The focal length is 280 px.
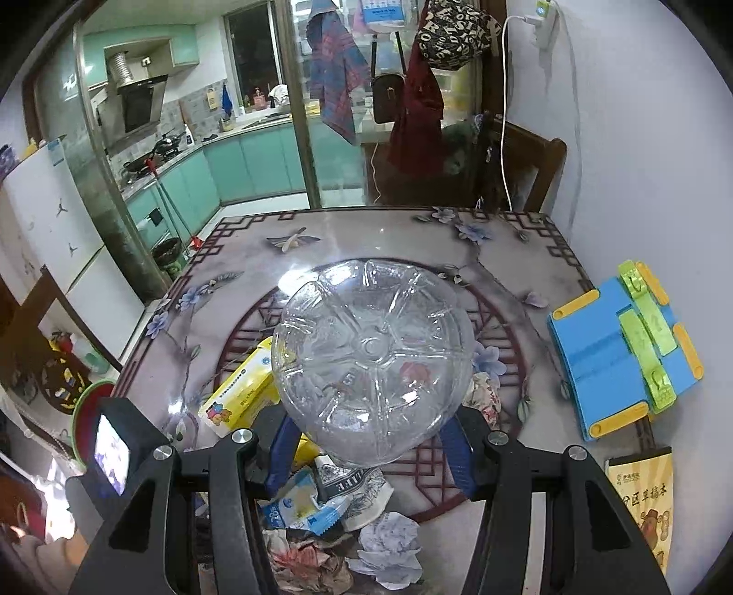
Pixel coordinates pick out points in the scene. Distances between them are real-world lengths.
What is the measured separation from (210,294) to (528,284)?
59.0 cm

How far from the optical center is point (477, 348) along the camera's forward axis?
0.36m

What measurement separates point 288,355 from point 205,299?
1.571 feet

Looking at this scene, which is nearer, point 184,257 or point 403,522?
point 403,522

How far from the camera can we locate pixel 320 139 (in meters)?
0.98

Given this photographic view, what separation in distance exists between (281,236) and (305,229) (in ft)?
0.19

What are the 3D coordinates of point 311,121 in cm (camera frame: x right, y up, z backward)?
(-21.7, 73.3, -90.7)

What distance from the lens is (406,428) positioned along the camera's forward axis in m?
0.08

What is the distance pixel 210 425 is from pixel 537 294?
0.52 m

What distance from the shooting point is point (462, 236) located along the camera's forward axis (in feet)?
1.79

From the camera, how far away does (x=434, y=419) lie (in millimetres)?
83

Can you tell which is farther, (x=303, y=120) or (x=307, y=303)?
(x=303, y=120)

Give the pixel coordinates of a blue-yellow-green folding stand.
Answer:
[623,357]

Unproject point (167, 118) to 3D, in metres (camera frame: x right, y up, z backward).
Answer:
(-2.161, 2.071, -1.939)

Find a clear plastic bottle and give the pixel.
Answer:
(371, 361)

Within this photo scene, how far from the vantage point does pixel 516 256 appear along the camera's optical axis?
493mm

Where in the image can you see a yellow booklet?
(642,494)

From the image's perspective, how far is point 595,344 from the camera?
0.29 m

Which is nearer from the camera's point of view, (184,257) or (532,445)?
(532,445)

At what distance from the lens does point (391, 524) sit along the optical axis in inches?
7.90
